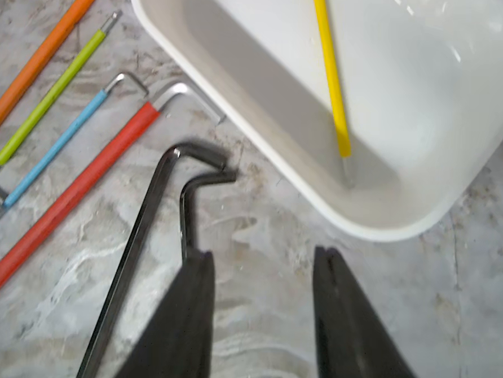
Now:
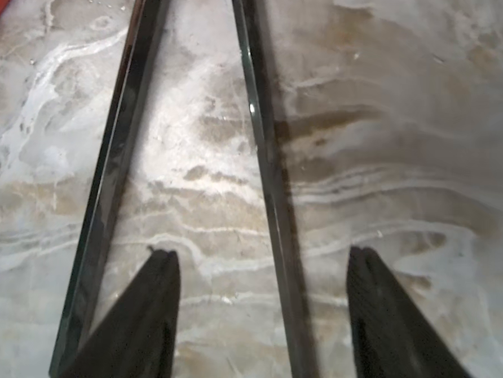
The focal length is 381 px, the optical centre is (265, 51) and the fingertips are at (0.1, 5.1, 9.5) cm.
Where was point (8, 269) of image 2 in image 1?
out of view
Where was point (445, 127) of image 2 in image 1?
[283, 312]
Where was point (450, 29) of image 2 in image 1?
[286, 257]
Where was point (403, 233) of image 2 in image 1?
[261, 376]
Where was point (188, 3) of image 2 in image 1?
[158, 232]
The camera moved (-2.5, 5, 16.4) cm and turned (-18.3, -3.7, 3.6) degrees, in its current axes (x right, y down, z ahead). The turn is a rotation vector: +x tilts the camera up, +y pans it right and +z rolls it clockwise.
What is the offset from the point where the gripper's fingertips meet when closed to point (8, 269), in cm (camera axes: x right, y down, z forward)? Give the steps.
Same point in image 1: out of view, so can't triangulate
Depth by eye ≈ 16.6 cm
Right of the camera ≈ -11.2 cm
Down from the camera ≈ 8.9 cm
Offset = (right, down, depth) − fingertips = (-11.2, 8.9, 16.6) − (0.1, 5.1, 9.5) = (-11.3, 3.8, 7.1) cm
Is that point where the fingertips would close? no
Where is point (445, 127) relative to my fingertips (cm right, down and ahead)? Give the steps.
Same point in image 1: (283, 312)
Lens distortion: small
Corrected for the turn = (283, 312) rotated by (18.3, 3.7, -3.6) degrees = (314, 160)
Shift in x = 314 − 445 = -131 px
Pixels from centre = 314 − 265 = 49 px
Depth = (focal length × move right − pixels from centre × move ahead) ÷ shift = (381 × (-2.5) − 49 × 16.4) ÷ (-131) = (-952.5 − 803.6) ÷ (-131) = -1756.1 ÷ (-131) = 13.4 cm
Right of the camera ≈ 6.4 cm
Down from the camera ≈ 2.5 cm
Offset = (right, down, depth) − fingertips = (6.4, 2.5, 13.4) − (0.1, 5.1, 9.5) = (6.3, -2.6, 3.9) cm
Is that point where the fingertips would close? no
